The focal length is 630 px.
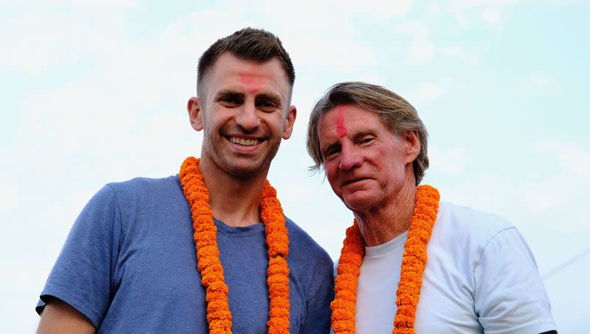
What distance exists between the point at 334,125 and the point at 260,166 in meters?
0.59

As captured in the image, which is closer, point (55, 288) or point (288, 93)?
point (55, 288)

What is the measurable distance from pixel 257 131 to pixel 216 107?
301 millimetres

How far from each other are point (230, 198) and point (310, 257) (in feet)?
2.29

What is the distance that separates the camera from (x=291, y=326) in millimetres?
3838

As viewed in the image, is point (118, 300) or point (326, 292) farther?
point (326, 292)

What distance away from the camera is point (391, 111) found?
4.12 meters

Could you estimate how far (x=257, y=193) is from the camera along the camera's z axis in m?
4.18

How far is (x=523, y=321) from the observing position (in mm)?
3287

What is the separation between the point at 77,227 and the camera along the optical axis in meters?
3.54

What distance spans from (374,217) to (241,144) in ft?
3.24

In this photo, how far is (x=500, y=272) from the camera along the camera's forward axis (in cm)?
344

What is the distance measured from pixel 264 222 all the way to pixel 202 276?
2.26ft

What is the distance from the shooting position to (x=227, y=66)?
4.00 m

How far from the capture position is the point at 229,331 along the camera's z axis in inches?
137

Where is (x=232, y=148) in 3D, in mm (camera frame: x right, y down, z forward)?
(-384, -116, 3889)

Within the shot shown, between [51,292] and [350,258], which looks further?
[350,258]

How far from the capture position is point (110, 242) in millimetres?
3539

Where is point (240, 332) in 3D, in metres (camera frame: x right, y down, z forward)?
(-0.31, 0.94, 3.58)

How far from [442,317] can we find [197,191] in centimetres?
165

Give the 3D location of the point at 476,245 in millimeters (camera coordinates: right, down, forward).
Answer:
(1036, 449, 3609)
